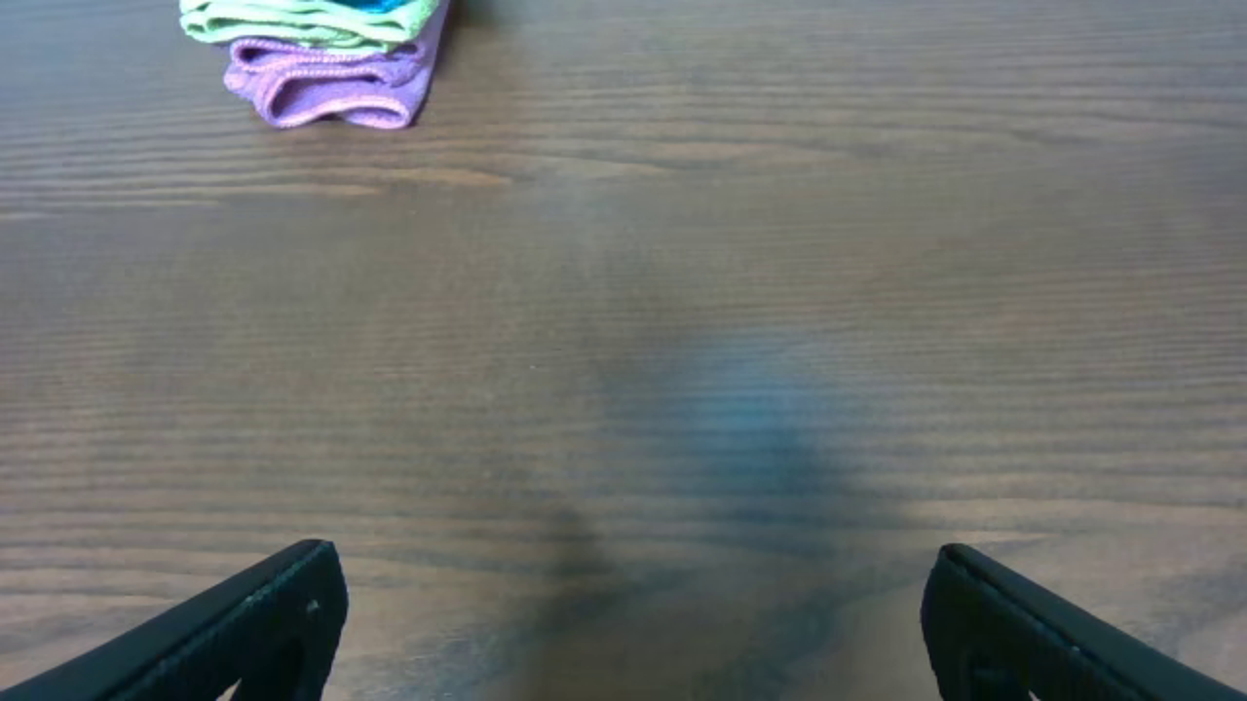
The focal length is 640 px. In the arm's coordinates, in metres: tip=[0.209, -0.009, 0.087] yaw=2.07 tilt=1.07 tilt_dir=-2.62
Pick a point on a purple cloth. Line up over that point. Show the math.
Purple cloth: pixel (304, 84)
Going straight down, the gripper lands at: (638, 676)
Error right in the image ≈ -0.166 m
Error up in the image ≈ 0.262 m
Image right, in the arm's axes = (cos(yaw), sin(yaw)) = (cos(2.07), sin(2.07)) = (-0.479, 0.878)
Image up, in the arm's axes = (-sin(yaw), cos(yaw)) = (-0.878, -0.479)
Move = error right · image right + error up · image up = -0.166 · (-0.479, 0.878) + 0.262 · (-0.878, -0.479) = (-0.151, -0.271) m
Goal = tip + move = (0.209, -0.009) + (-0.151, -0.271) = (0.058, -0.280) m
Length of the move = √((-0.151)² + (-0.271)²) = 0.310 m
Lined up before moving (within 0.02 m)? 0.310 ≥ 0.02, so no
